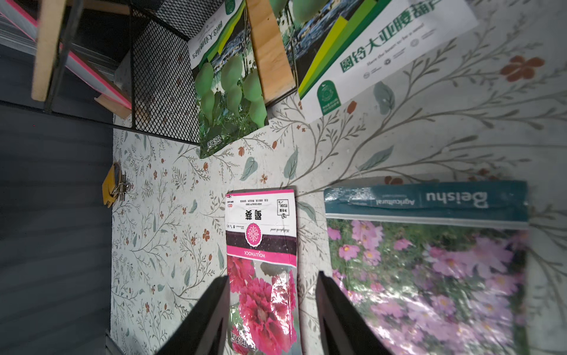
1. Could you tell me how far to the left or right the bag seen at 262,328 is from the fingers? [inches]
Left by 0.6 inches.
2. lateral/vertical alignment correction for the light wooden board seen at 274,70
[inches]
Left by 0.1 inches; up by 3.4 inches.
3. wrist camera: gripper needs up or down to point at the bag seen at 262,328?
Down.
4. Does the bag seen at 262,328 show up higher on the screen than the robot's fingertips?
No.
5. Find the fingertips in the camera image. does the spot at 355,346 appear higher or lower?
Lower.
